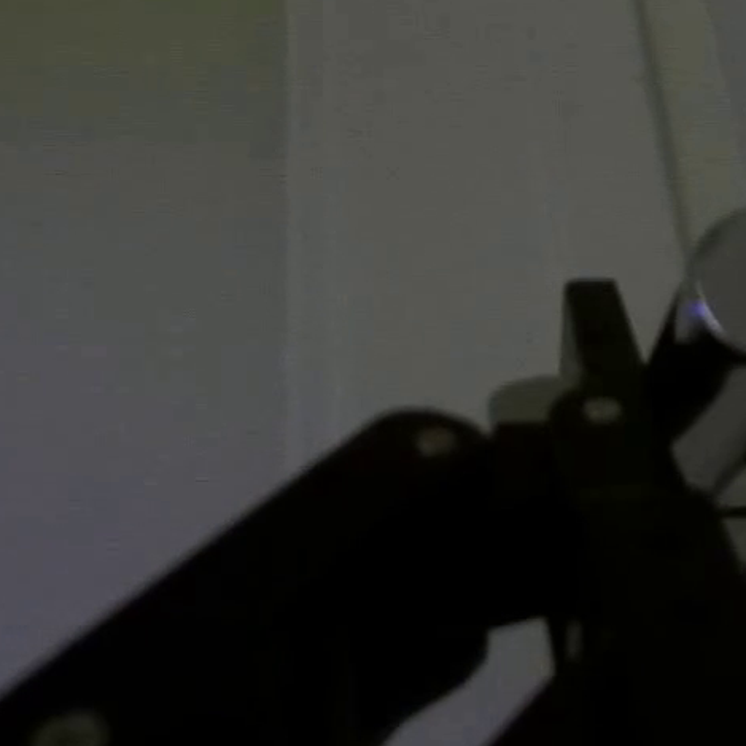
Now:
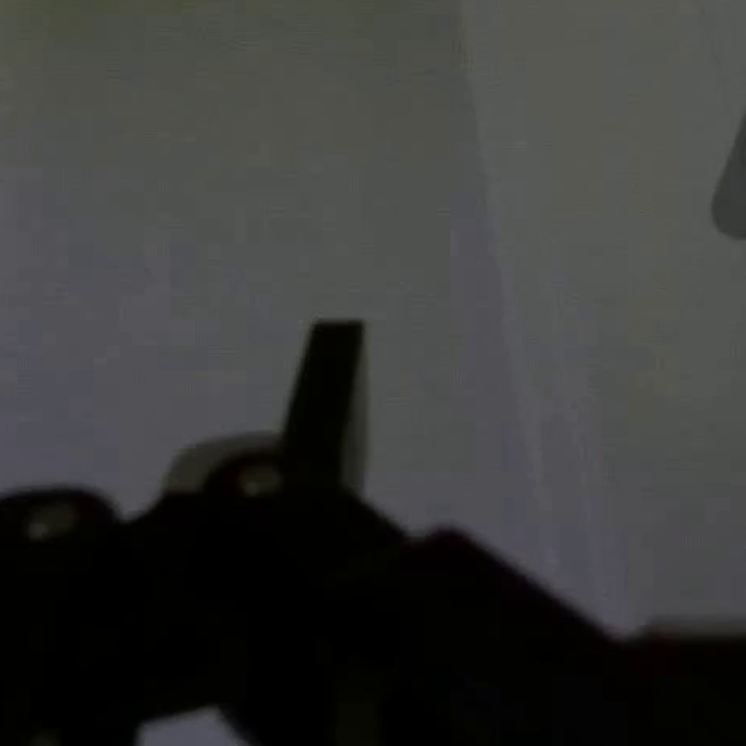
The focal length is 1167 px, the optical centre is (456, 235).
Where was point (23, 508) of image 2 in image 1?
on the gripper
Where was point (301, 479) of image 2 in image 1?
on the gripper
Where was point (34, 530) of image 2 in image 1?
on the gripper
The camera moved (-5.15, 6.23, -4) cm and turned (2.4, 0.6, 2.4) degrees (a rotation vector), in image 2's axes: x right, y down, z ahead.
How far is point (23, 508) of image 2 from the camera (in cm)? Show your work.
Same point in image 1: it moves with the camera, so can't triangulate
Depth by eye ~ 10.7 cm
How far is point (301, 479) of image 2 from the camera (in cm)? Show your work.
Same point in image 1: it moves with the camera, so can't triangulate
Depth by eye ~ 11.6 cm
